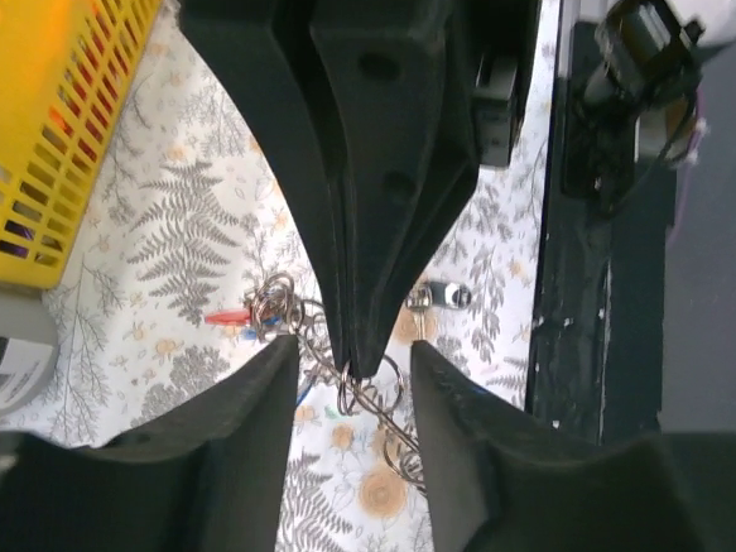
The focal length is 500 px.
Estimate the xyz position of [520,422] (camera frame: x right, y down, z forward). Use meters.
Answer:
(0.026, 0.025, 0.084)

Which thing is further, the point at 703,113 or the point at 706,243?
the point at 703,113

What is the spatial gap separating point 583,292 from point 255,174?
1.081ft

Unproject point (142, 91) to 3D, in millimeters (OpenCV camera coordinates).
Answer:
(-221, -181, 482)

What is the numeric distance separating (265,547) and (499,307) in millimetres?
389

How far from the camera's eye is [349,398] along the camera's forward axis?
42.7 cm

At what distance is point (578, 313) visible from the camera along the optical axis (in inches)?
18.25

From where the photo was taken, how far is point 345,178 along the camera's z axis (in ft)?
0.403

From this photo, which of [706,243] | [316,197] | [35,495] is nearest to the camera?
[35,495]

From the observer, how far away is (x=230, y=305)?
44.1 cm

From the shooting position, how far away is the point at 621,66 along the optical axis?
40.9 cm

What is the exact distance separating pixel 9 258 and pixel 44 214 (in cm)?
4.8

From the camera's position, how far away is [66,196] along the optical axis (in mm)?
407

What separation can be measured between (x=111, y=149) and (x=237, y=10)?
44.6 cm

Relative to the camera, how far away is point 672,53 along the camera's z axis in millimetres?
373

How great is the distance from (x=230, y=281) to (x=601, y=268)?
34.8 cm

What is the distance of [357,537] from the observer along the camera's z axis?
40.5 cm

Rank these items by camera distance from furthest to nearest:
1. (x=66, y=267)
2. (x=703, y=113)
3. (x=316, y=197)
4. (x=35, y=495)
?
(x=703, y=113)
(x=66, y=267)
(x=316, y=197)
(x=35, y=495)

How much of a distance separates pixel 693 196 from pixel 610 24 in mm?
204

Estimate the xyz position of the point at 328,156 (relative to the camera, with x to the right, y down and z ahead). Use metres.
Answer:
(-0.009, -0.028, 0.117)

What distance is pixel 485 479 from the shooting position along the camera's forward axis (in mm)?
61

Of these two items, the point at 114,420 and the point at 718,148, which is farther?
the point at 718,148

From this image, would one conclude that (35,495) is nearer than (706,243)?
Yes
